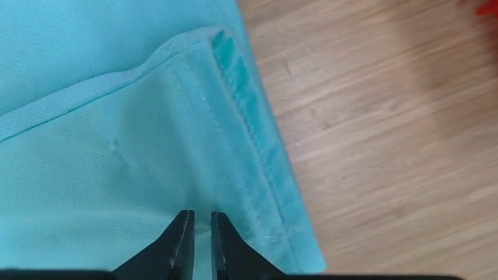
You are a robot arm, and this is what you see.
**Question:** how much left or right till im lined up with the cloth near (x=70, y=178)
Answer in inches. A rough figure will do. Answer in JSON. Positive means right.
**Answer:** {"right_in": -2}

